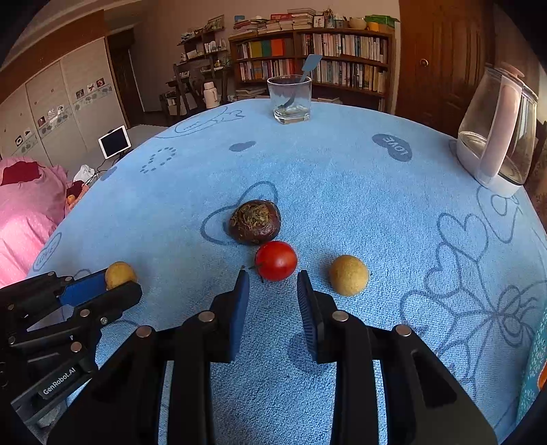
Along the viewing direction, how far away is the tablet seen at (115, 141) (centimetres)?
106.4 cm.
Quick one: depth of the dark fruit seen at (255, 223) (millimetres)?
Estimated at 156 mm.
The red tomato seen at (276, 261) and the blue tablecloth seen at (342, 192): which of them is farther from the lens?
The blue tablecloth is deeper.
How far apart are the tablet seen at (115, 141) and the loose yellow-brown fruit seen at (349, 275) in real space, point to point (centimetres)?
Straight line: 158.3 cm.
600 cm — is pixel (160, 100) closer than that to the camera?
Yes
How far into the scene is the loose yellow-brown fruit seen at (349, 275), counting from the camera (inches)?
It's about 4.7 in away.
